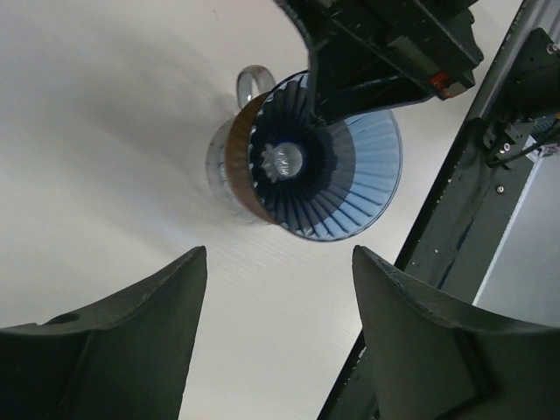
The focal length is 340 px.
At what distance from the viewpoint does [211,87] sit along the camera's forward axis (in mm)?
327

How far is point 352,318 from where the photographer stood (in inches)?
15.23

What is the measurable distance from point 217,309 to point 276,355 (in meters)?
0.083

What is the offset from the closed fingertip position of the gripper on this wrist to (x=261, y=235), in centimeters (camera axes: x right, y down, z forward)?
(-2.0, 0.6, 19.8)

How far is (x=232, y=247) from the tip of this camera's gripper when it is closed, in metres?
0.195

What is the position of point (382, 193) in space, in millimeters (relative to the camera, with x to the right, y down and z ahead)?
(63, -12, 215)

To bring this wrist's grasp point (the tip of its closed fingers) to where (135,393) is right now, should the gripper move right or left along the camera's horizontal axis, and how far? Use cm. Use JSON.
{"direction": "left", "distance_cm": 3.2}

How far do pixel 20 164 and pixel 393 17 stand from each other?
0.299 m

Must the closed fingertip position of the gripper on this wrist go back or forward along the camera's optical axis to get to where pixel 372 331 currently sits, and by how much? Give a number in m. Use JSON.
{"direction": "back", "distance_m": 0.031}

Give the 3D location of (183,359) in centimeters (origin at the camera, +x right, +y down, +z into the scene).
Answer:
(-3.4, 4.9, 11.4)

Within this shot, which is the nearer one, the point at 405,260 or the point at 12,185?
the point at 12,185

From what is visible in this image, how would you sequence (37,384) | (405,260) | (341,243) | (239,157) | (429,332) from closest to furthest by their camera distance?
1. (37,384)
2. (429,332)
3. (239,157)
4. (341,243)
5. (405,260)

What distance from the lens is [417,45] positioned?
126mm

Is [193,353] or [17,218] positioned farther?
[193,353]

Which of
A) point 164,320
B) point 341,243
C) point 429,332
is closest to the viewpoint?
point 429,332

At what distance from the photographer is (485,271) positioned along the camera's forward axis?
0.451 metres

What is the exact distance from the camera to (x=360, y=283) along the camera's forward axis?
13.4 cm

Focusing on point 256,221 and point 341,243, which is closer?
point 256,221

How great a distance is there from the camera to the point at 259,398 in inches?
13.75

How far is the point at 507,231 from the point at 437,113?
0.198 metres

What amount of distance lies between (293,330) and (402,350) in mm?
287

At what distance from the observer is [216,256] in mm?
332

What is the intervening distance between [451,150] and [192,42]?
0.335m

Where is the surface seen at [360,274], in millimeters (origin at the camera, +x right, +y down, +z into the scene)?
(31, 24, 136)

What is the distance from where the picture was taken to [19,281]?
27.7 cm

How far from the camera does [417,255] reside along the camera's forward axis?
41.6 cm
